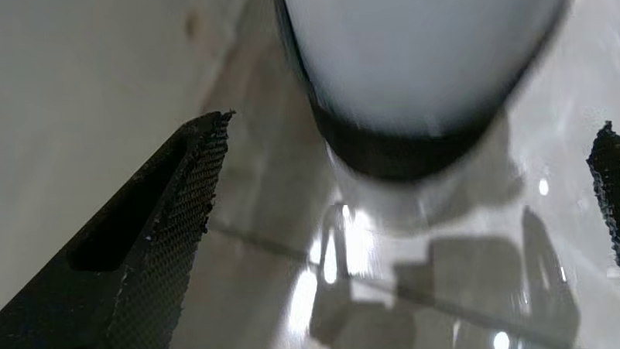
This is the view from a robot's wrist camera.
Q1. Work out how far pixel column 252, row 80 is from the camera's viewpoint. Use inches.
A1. I'd estimate 11.6in.

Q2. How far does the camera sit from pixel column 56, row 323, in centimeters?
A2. Maybe 7.1cm.

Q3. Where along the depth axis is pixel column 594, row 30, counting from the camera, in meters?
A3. The camera is 0.266m from pixel column 594, row 30.

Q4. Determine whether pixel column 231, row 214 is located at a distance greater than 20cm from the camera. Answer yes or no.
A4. yes

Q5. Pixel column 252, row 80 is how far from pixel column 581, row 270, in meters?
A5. The distance is about 0.209m.

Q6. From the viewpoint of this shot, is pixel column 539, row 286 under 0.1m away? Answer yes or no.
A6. no

